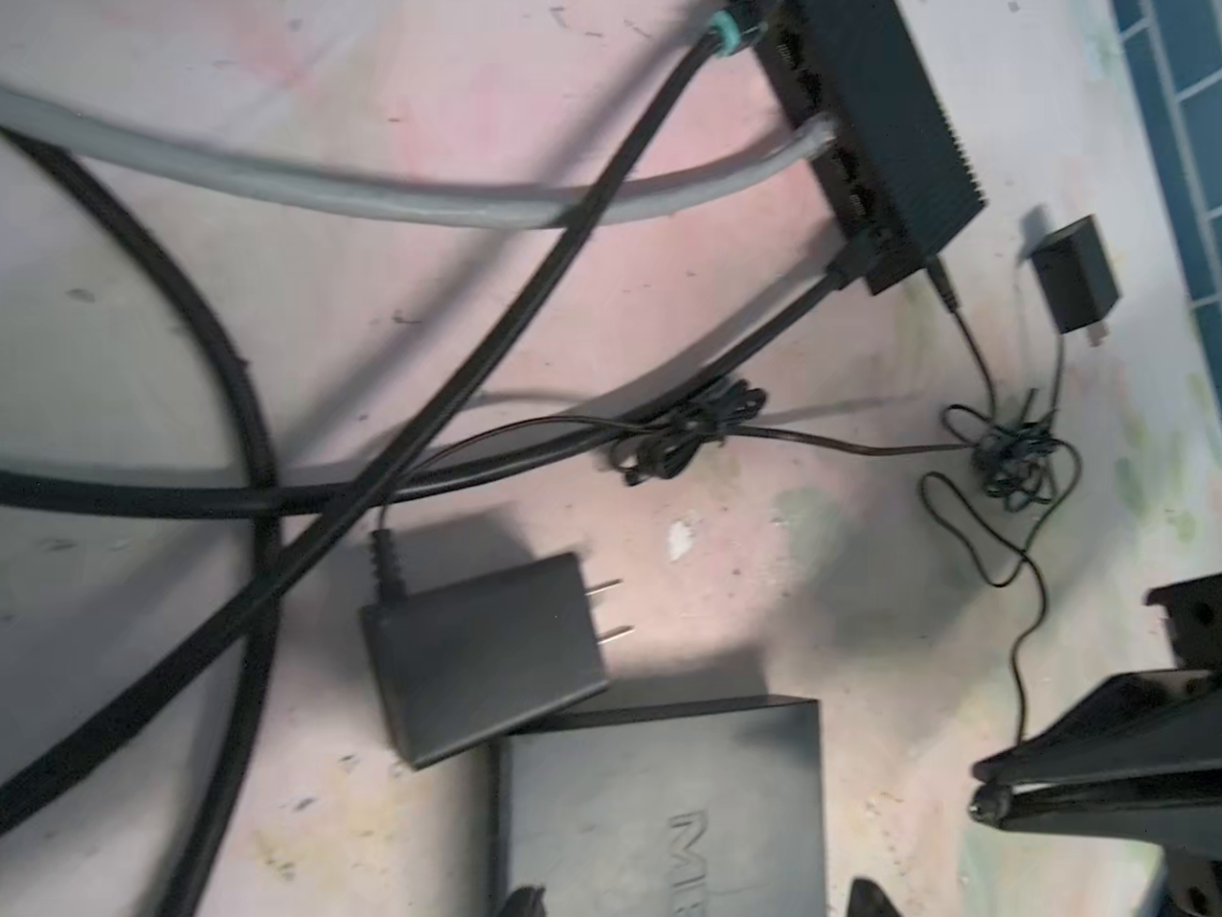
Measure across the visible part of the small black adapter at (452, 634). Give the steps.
Actual size ≈ 5.1 cm
Edge pixels: (370, 656), (588, 600)
Size in the image = √((588 - 370)² + (656 - 600)²) = 225 px
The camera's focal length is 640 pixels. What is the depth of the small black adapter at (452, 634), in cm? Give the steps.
Depth = focal length × actual size / size in the image = 640 × 5.1 / 225 = 14.5 cm
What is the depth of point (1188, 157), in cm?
52.9
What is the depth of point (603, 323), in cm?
20.7
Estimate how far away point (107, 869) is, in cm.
12.8
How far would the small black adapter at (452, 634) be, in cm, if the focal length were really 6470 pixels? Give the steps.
Depth = focal length × actual size / size in the image = 6470 × 5.1 / 225 = 146.7 cm
